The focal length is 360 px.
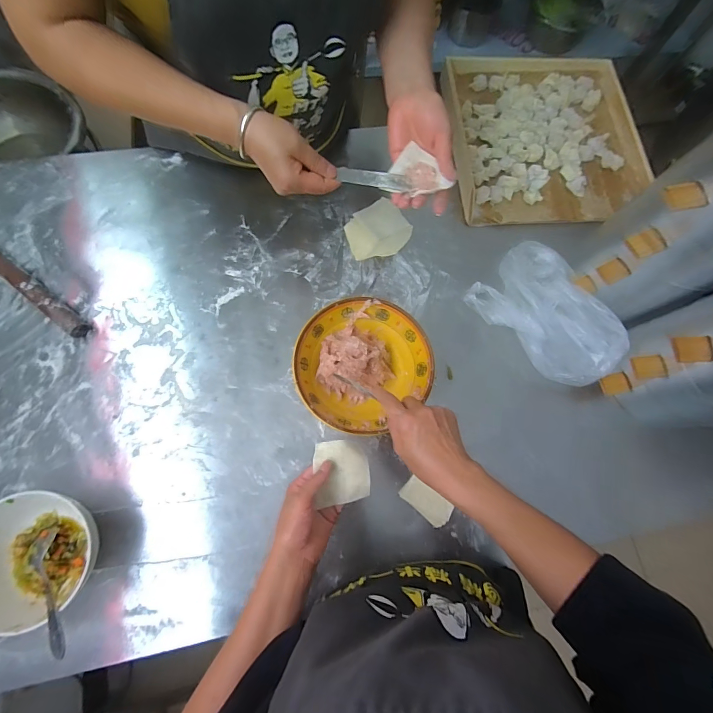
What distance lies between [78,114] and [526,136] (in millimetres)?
1021

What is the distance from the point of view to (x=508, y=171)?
2.218ft

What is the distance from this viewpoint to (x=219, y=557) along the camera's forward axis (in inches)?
19.88

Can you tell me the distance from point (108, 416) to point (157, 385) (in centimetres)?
8.3

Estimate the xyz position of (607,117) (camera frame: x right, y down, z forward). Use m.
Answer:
(0.507, -0.482, 0.726)

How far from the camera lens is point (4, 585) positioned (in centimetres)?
46.4

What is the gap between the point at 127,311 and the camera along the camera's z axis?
585 millimetres

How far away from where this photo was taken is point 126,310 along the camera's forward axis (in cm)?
58.5

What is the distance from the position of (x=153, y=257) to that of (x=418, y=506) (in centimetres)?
60.1

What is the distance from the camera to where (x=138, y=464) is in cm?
52.7

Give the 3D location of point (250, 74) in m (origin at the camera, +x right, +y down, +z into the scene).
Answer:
(-0.131, -0.350, 0.445)

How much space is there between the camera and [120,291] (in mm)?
594

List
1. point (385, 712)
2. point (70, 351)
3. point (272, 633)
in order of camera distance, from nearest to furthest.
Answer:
point (385, 712)
point (272, 633)
point (70, 351)

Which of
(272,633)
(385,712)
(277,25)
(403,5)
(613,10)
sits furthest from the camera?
(613,10)

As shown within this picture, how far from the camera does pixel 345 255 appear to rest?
63.9 cm

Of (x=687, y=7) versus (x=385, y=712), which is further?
(x=687, y=7)

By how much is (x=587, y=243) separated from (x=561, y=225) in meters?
0.056

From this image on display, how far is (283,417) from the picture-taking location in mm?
561

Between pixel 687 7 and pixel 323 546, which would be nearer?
pixel 323 546

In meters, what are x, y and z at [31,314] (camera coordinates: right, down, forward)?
(-0.528, -0.069, 0.583)

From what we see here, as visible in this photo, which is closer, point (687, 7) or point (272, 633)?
point (272, 633)

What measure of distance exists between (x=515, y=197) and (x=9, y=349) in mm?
907

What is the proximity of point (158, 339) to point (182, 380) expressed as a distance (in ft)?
0.259
